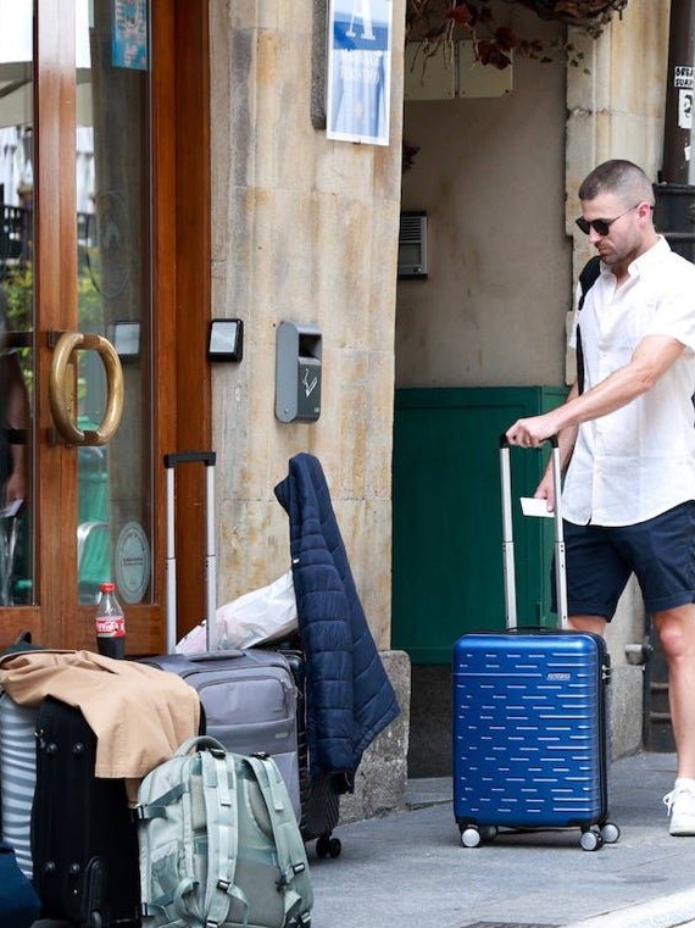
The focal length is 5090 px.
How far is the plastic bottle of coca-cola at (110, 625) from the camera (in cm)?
1494.5
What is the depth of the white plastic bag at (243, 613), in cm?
1592.2
